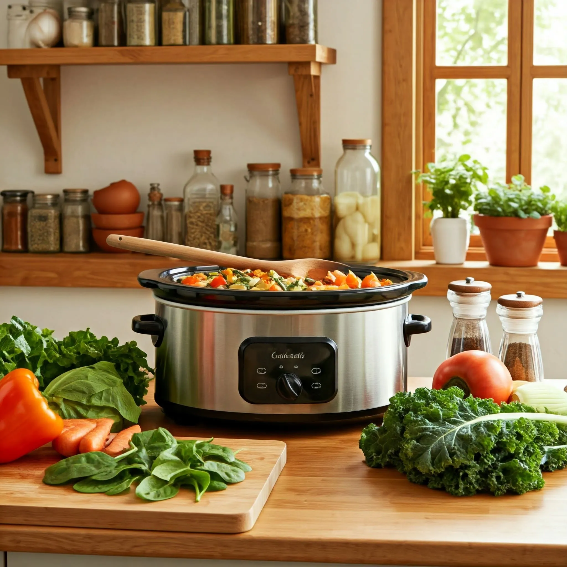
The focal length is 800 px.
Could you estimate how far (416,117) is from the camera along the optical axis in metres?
2.67

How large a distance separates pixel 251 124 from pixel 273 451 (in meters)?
1.83

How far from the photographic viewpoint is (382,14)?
259 centimetres

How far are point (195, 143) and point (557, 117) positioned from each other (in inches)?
48.0

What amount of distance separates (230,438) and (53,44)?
1900mm

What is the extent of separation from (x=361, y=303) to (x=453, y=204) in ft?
4.79

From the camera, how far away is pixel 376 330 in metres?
1.19

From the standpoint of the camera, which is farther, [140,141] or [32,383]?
[140,141]

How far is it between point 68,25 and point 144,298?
36.1 inches

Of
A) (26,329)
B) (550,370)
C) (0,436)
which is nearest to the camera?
(0,436)

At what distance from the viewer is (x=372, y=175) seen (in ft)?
8.39

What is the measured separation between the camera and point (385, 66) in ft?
8.51

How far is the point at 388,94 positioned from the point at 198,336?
64.9 inches

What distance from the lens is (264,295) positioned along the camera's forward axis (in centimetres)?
112

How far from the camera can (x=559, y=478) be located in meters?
1.03

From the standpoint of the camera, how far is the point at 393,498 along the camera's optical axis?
97cm

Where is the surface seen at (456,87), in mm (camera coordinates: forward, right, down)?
(2699, 581, -658)

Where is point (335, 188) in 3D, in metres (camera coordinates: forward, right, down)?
(2.67, 0.17, -0.31)

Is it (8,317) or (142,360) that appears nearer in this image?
(142,360)

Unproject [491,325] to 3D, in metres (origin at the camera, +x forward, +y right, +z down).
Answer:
(2.55, 0.66, 0.13)

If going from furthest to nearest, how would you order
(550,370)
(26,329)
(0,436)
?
1. (550,370)
2. (26,329)
3. (0,436)

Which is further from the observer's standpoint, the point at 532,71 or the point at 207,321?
the point at 532,71

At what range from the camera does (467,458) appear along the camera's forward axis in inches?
37.5
